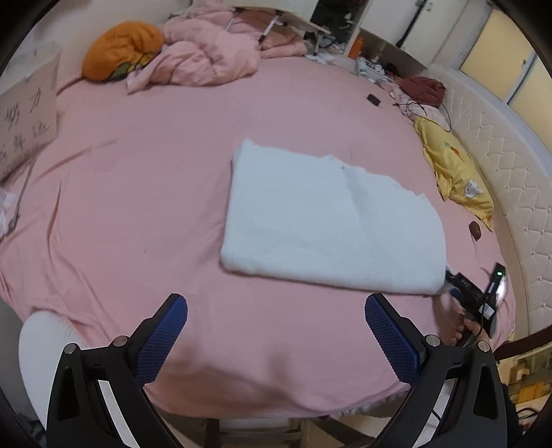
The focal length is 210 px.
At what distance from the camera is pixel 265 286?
0.930 ft

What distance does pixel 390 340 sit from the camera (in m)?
0.08

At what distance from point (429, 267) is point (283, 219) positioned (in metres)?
0.33

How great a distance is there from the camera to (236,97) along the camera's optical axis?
0.51m

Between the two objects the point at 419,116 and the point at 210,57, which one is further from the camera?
the point at 419,116

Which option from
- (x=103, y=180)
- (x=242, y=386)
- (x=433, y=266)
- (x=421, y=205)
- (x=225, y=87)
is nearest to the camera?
(x=242, y=386)

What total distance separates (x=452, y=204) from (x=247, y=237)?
29.31 inches

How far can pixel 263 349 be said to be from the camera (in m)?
0.24

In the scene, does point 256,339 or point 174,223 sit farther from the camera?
point 174,223

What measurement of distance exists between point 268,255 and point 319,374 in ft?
0.60

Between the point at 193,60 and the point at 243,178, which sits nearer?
the point at 243,178

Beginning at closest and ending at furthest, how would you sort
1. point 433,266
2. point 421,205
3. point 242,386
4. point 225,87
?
point 242,386 → point 433,266 → point 421,205 → point 225,87

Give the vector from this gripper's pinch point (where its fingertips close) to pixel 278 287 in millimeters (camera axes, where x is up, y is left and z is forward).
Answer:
(-39, -5, 157)

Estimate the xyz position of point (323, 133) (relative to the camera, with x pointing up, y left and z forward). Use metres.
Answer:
(0.273, -0.130, 0.518)

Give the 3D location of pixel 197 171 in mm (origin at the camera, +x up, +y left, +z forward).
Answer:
(110, 136, 345)

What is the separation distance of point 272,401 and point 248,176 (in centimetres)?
33.1

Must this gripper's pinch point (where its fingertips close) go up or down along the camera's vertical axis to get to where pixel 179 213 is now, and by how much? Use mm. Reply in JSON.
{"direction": "up", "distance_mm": 66}

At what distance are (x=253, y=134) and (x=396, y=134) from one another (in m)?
0.62

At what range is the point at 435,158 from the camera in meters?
0.66

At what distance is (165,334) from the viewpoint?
82 millimetres

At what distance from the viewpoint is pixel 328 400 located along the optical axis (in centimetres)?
21.8

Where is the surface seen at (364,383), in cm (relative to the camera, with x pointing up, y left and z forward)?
(-22.1, -13.2, 23.7)

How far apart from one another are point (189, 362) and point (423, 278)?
1.390 feet

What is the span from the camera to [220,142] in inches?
15.70

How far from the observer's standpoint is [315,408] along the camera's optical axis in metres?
0.21

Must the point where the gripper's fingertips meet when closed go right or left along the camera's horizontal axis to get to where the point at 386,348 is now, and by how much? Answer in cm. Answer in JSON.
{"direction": "right", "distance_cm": 5.3}

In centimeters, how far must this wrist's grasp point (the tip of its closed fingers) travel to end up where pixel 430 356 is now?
9.7
